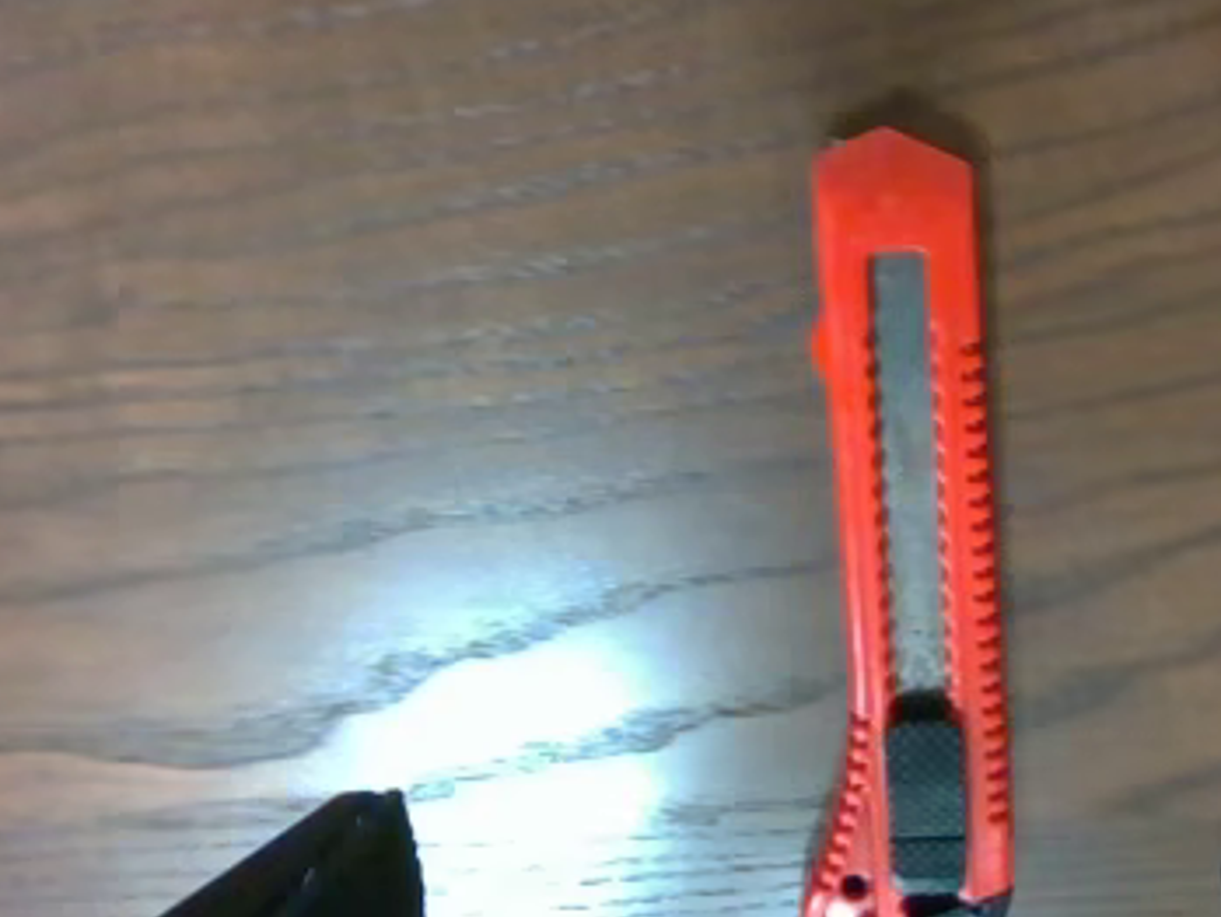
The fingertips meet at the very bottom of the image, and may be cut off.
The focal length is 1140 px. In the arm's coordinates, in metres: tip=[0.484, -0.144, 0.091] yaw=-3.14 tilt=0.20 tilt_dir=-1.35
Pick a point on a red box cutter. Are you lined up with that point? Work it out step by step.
Red box cutter: at (911, 880)
Spot straight below the gripper: (810, 527)
Gap right in the picture ~ 0.019 m
Gap up in the picture ~ -0.059 m
Picture right, in the arm's axes = (cos(yaw), sin(yaw)) = (cos(-3.14), sin(-3.14)) = (-1.000, -0.002)
Picture up, in the arm's axes = (-sin(yaw), cos(yaw)) = (0.002, -1.000)
Move = gap right * picture right + gap up * picture up = 0.019 * (-1.000, -0.002) + (-0.059) * (0.002, -1.000) = (-0.019, 0.059) m
Goal = tip + move = (0.484, -0.144) + (-0.019, 0.059) = (0.465, -0.085) m
Length of the move = sqrt((-0.019)**2 + 0.059**2) = 0.062 m
Lined up (within 0.02 m)? 0.062 >= 0.02, so no
